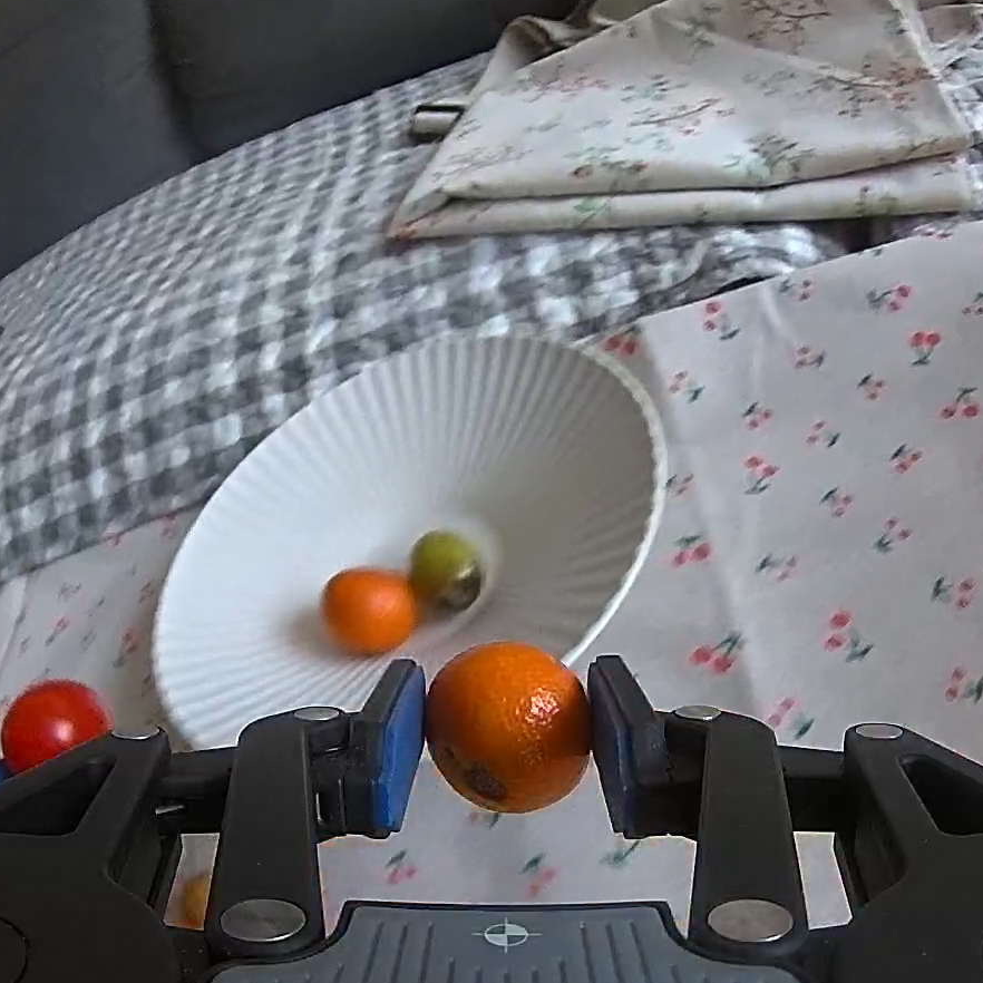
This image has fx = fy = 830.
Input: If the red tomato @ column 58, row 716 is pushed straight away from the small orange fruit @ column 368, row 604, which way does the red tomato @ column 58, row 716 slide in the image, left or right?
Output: left
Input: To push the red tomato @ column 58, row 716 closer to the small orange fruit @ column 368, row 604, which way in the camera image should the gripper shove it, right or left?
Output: right
